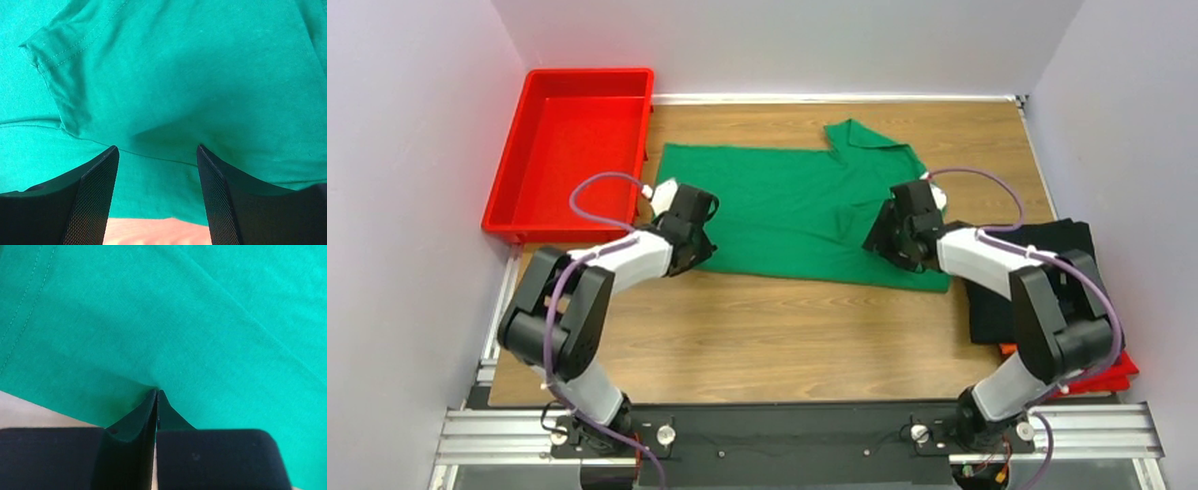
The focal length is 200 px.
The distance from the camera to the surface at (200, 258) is 15.0cm.
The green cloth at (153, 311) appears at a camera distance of 14.9cm.
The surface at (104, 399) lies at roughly 15.6cm from the camera.
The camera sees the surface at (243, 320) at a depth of 17.1cm.
